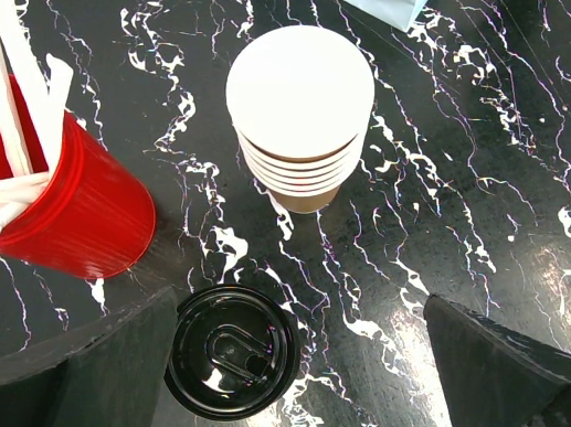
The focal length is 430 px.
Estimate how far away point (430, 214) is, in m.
0.40
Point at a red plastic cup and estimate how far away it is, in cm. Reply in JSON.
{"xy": [87, 227], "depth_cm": 29.7}
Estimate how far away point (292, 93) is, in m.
0.25
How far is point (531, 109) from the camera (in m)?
0.42
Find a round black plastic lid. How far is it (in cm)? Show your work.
Location: (234, 359)
Edges: (221, 419), (248, 288)
Size in pixels = sqrt((248 - 221)**2 + (419 - 288)**2) = 134 px
True size ~ 8.7 cm
Distance = focal length * true size / size in pixels = 430 * 8.7 / 134 = 27.9 cm
